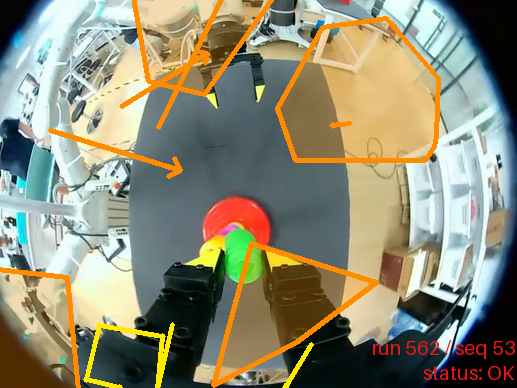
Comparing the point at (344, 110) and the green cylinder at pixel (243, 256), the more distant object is the point at (344, 110).
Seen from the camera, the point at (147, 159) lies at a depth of 48.4 cm.
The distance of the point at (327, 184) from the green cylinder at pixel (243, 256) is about 39.7 cm.
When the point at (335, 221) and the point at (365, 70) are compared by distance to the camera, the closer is the point at (335, 221).
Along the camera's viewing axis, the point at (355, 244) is 106.6 cm out.
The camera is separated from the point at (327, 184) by 42.8 cm.
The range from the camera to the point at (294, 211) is 42.8 cm.
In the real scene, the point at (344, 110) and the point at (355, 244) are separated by 110.8 cm, point to point.
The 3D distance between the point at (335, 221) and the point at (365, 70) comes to 199.7 cm.
